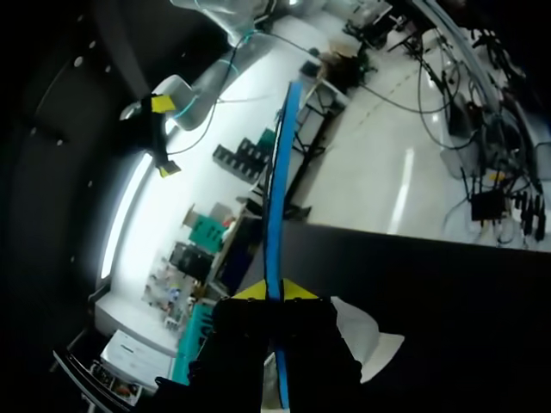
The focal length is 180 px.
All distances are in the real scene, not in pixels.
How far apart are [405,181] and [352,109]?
2.172m

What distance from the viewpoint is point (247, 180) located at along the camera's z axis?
2663 millimetres

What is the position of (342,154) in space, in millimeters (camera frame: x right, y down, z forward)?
(883, -760, 2250)

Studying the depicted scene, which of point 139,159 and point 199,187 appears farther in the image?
point 199,187

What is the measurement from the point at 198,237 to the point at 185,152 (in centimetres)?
146.1

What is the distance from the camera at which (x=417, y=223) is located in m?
0.854

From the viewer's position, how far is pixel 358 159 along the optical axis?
6.026 ft

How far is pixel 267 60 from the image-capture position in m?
3.007

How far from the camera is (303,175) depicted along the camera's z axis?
10.652ft

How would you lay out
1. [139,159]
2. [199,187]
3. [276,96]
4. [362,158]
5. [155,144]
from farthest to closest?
1. [276,96]
2. [199,187]
3. [139,159]
4. [362,158]
5. [155,144]

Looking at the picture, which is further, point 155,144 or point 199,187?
point 199,187

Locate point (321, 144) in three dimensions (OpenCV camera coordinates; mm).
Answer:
(849, -1259, 3188)

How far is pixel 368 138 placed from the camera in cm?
182.8

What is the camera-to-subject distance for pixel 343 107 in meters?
3.012

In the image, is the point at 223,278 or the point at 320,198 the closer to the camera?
the point at 320,198

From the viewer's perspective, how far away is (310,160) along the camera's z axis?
328.8 centimetres

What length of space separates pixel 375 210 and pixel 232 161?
6.538ft

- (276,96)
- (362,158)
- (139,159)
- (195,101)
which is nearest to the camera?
(195,101)

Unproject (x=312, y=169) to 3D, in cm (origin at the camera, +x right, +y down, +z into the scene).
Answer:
(60.9, -71.6, 301.0)

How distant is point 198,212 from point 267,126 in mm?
1921

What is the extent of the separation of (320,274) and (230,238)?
2151 millimetres

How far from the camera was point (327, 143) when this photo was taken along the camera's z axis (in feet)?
9.606

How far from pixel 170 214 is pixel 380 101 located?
3.636 metres
